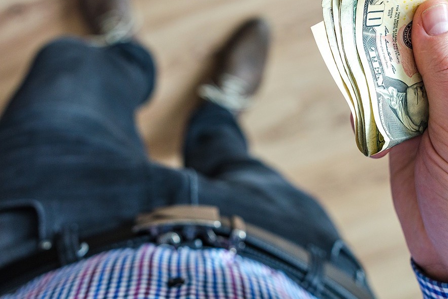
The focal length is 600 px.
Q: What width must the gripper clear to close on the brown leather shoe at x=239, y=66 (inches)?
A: about 3.8 in
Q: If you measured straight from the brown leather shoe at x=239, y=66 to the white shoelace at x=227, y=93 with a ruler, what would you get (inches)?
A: about 2.2 in
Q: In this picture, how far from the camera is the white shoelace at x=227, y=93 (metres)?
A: about 1.154 m
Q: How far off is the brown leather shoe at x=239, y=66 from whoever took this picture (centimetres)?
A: about 114.5 cm
